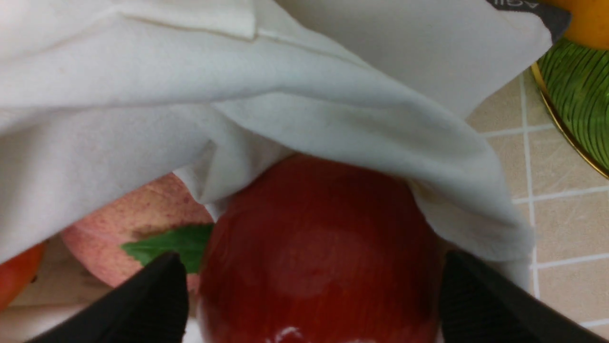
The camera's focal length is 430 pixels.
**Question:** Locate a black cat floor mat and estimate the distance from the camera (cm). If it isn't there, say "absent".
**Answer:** absent

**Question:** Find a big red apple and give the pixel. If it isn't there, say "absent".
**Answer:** (313, 257)

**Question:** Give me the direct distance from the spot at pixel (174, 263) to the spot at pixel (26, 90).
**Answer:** 5 cm

